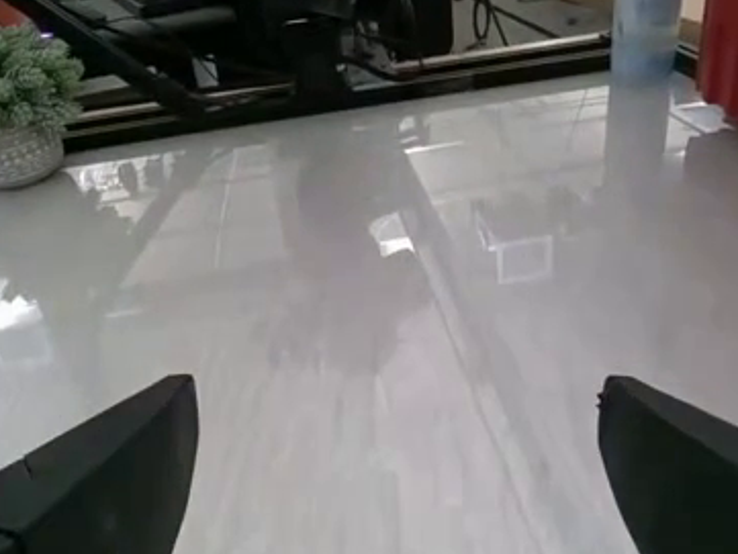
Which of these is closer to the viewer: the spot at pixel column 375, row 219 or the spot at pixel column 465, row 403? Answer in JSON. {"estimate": "spot at pixel column 465, row 403"}
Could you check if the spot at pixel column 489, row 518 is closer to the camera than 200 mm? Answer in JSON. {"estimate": false}
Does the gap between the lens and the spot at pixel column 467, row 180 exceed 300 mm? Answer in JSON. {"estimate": true}
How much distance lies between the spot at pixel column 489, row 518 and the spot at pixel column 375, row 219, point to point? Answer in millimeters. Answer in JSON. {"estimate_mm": 260}
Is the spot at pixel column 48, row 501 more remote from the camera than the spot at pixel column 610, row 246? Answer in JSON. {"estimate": false}
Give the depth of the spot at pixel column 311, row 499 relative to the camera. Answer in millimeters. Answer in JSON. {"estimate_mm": 255}
